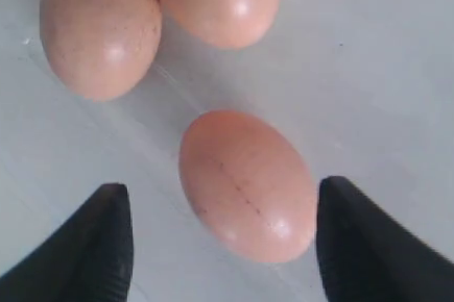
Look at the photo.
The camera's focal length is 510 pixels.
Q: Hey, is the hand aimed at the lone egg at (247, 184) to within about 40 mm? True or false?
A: True.
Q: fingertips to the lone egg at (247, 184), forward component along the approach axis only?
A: Roughly 42 mm.
